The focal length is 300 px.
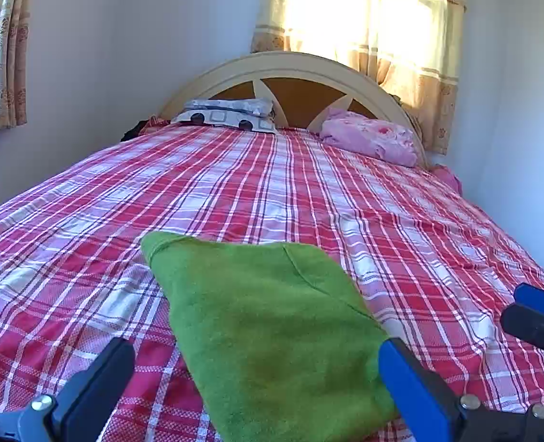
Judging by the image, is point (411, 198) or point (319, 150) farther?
point (319, 150)

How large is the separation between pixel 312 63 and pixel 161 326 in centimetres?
204.1

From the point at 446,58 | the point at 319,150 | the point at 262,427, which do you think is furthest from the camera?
the point at 446,58

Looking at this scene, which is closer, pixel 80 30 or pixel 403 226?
pixel 403 226

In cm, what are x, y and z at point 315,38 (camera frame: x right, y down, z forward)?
(33.3, -136.1, 187.6)

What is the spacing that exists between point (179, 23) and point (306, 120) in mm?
1280

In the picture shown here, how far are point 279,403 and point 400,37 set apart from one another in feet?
8.196

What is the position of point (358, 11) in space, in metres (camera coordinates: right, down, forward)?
(0.673, -1.611, 1.760)

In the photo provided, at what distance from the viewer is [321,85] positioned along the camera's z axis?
6.351 feet

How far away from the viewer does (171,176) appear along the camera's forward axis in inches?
28.31

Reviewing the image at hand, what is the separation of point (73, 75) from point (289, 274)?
2125 mm

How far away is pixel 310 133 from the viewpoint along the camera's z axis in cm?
194.9

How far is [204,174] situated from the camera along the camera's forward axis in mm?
759

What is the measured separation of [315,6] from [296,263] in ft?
7.378

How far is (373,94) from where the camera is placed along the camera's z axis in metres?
1.915

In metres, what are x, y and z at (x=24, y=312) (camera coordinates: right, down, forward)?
(-0.287, 0.097, 0.241)

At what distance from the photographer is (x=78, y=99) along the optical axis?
163.9cm

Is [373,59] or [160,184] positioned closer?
[160,184]

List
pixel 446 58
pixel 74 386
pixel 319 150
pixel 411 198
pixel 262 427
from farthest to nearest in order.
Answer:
1. pixel 446 58
2. pixel 319 150
3. pixel 411 198
4. pixel 262 427
5. pixel 74 386

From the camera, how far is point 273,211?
589mm

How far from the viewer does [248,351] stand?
189 millimetres

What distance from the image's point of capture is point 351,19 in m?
1.796

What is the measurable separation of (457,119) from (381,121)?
0.908 meters
